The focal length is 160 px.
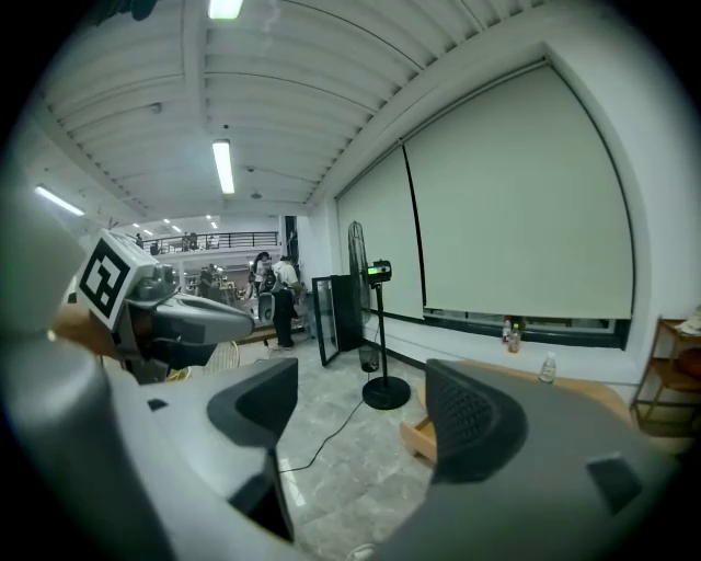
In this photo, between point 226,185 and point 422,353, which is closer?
point 422,353

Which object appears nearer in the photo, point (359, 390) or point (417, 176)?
point (359, 390)

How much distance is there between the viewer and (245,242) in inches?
154.78

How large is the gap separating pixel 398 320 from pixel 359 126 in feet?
8.538

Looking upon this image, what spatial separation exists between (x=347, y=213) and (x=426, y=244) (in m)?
1.649

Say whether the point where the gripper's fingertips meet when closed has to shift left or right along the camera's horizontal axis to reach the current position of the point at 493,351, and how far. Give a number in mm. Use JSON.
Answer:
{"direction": "right", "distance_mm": 1019}

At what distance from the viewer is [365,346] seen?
230.3 centimetres

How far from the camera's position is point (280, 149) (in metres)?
1.851

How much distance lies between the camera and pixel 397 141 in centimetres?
161.8

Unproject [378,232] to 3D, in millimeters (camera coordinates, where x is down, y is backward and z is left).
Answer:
(-637, -2133, -290)

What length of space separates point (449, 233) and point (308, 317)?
8.186 ft

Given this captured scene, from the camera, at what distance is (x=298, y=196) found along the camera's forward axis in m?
3.343

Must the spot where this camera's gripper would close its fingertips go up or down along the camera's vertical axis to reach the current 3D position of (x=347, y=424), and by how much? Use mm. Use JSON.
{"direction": "down", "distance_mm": 958}

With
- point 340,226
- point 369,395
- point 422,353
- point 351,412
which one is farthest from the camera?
point 340,226

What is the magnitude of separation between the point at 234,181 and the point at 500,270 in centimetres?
381.2

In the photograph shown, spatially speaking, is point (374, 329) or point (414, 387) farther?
point (374, 329)

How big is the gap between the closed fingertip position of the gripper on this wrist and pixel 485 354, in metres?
1.373

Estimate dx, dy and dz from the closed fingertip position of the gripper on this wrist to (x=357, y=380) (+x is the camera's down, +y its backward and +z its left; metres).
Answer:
(0.935, -1.384, -0.017)

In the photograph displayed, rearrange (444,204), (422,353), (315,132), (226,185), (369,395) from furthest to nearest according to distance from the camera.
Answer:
(226,185)
(315,132)
(422,353)
(444,204)
(369,395)

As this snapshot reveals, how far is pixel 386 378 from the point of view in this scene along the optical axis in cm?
125.9

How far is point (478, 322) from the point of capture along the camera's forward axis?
1372 mm

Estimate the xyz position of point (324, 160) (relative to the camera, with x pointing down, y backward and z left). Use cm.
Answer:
(-193.7, -229.4, 51.1)

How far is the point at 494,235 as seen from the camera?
102.4cm

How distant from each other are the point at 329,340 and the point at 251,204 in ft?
10.697

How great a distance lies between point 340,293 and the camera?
2.106m

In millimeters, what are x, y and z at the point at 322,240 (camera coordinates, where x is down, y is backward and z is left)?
(-794, -3159, 667)

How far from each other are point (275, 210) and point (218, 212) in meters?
1.228
